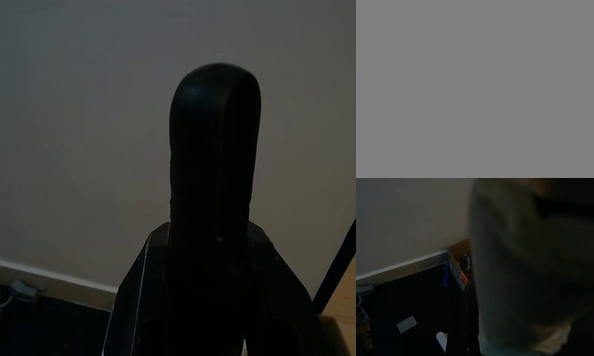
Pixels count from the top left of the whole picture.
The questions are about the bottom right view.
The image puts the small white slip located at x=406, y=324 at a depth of 67.7 centimeters.
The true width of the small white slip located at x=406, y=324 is 4.5 centimeters.
